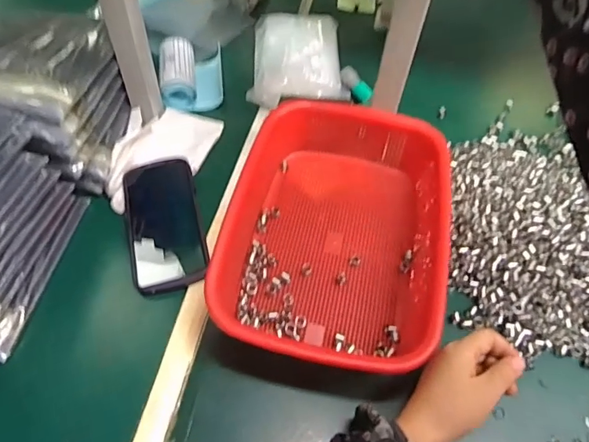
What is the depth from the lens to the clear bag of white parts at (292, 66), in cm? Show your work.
Edges: (246, 93), (349, 93)
True span across the line of sight ≈ 14.9 cm
Apparent span = 349 - 246 = 103 px
Focal length ≈ 450 px
Depth = focal length · true span / apparent span = 450 · 14.9 / 103 = 65.1 cm
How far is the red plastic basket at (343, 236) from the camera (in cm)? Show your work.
Edges: (328, 102), (328, 366)
True span across the line of sight ≈ 26.9 cm
Apparent span = 366 - 102 = 264 px
Depth = focal length · true span / apparent span = 450 · 26.9 / 264 = 45.9 cm
